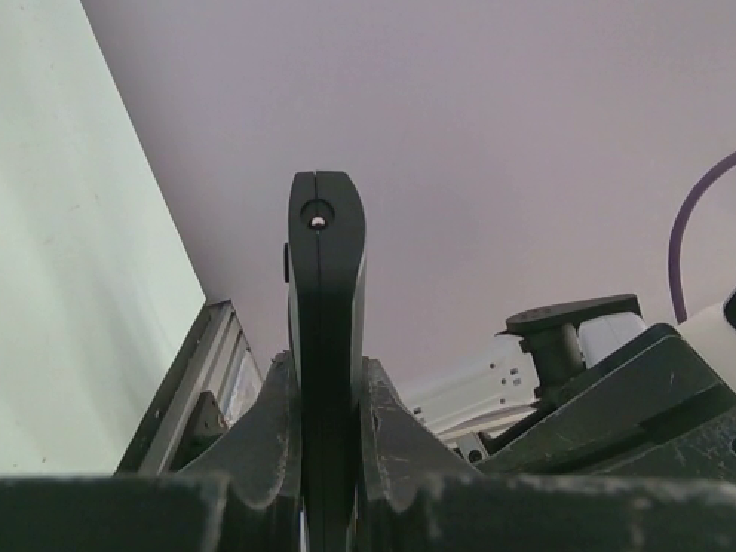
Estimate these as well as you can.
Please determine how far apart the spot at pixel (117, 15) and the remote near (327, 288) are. 69.7cm
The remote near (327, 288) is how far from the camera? That's 9.0cm.
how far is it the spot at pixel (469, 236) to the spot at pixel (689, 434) Straight line: 61.4cm.
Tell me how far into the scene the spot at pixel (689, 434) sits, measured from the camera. Estimated at 18.4cm.
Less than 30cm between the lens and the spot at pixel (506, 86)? No
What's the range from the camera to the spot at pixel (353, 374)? Approximately 10.3cm.
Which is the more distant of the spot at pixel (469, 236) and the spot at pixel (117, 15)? The spot at pixel (469, 236), it's more distant.
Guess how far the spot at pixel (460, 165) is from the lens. Its depth is about 74.9cm.
